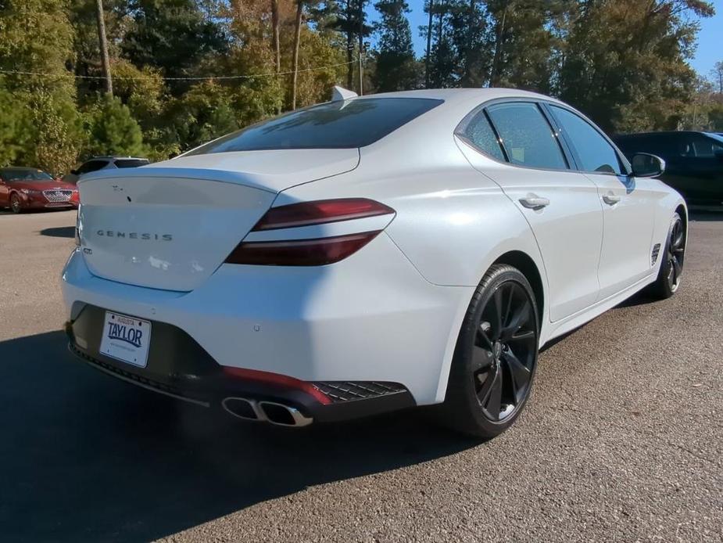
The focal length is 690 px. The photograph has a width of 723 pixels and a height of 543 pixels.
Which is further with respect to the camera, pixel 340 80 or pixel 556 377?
pixel 340 80

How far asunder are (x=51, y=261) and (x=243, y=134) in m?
5.56

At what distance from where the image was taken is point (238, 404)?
8.27 ft

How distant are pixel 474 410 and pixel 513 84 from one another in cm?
5257

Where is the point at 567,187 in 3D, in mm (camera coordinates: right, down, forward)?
(1122, -459, 3762)

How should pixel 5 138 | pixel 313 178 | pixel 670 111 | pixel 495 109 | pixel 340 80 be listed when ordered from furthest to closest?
pixel 340 80
pixel 670 111
pixel 5 138
pixel 495 109
pixel 313 178

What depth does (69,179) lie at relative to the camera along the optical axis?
21.2 meters

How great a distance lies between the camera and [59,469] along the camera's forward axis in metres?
2.95

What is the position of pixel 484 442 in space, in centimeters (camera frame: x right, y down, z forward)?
(56, 78, 316)

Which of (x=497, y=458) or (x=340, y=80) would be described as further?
(x=340, y=80)

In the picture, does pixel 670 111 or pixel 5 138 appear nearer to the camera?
pixel 5 138

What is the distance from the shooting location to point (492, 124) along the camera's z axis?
3535 millimetres

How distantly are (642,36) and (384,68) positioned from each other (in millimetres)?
21432

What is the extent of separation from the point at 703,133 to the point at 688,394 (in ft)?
38.9

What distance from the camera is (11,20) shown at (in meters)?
28.2

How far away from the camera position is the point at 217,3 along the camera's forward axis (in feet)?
148

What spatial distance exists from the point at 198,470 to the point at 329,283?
1.12m

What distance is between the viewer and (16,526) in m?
2.52

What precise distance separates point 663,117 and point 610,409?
1728 inches

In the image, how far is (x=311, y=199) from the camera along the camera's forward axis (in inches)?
97.5

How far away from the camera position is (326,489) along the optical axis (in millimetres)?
2785

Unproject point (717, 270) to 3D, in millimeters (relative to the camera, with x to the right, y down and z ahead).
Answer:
(3797, -13, 7355)

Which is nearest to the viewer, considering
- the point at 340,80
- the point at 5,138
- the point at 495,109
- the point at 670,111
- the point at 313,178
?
the point at 313,178
